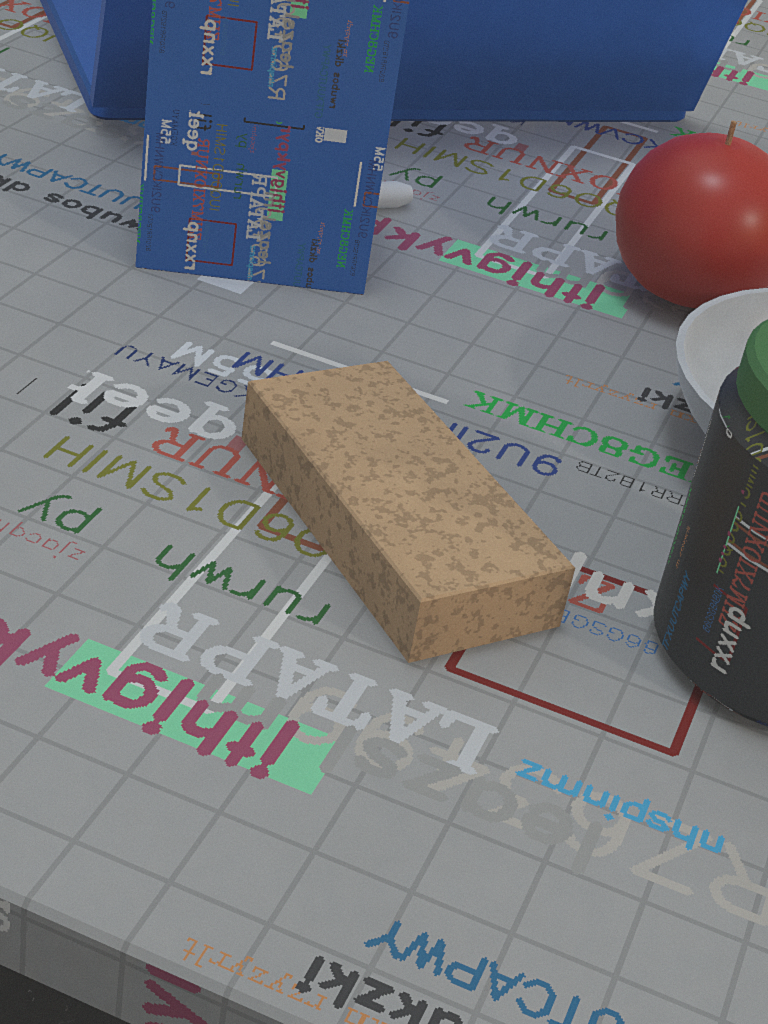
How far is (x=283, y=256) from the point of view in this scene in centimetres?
69.8

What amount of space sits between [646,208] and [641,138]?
20.4cm

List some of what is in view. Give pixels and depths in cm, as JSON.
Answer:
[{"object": "box", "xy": [405, 510], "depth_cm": 54.2}]

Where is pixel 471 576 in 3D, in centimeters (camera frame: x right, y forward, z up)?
(2.7, 51.9, -2.0)

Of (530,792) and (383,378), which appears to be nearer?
(530,792)

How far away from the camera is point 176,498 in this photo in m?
0.574

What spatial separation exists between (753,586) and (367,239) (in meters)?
0.268

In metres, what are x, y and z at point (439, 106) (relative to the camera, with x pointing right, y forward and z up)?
(0.029, 0.867, 0.210)

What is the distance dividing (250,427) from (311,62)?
0.154 meters

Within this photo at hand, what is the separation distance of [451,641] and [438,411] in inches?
5.65

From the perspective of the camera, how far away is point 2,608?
20.27 inches

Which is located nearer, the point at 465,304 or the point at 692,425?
the point at 692,425

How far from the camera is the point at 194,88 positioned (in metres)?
0.655

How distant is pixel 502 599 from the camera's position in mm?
524

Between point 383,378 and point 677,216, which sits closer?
point 383,378

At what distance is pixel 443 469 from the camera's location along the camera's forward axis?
565 millimetres

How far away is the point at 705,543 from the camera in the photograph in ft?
1.663

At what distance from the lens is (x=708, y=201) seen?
0.695m
